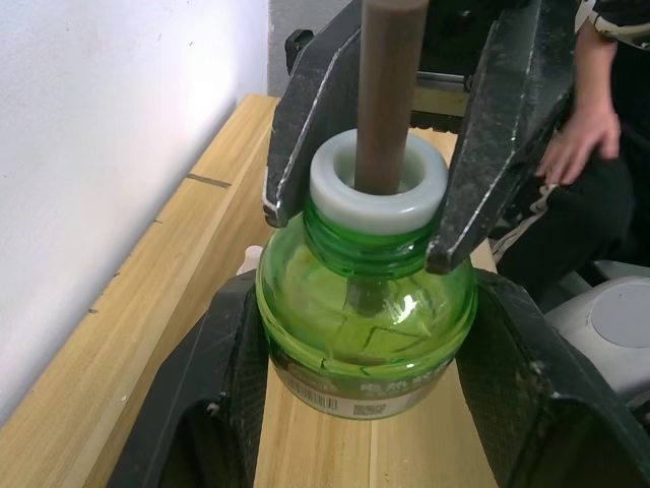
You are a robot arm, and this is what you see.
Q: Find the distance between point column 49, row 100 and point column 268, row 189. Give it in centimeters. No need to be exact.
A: Around 21 centimeters.
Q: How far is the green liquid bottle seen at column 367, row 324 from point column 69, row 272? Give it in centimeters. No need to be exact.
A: Around 26 centimeters.
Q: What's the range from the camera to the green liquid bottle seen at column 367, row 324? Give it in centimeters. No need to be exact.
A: Around 7 centimeters.
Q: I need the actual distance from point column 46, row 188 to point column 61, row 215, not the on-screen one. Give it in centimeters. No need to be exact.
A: Around 2 centimeters.
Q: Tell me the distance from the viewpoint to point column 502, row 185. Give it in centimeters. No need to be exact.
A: Around 6 centimeters.
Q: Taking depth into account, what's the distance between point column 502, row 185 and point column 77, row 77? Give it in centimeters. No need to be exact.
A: Around 26 centimeters.
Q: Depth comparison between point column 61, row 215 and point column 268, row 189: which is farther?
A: Point column 61, row 215.
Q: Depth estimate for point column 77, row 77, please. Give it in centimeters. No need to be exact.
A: Around 24 centimeters.
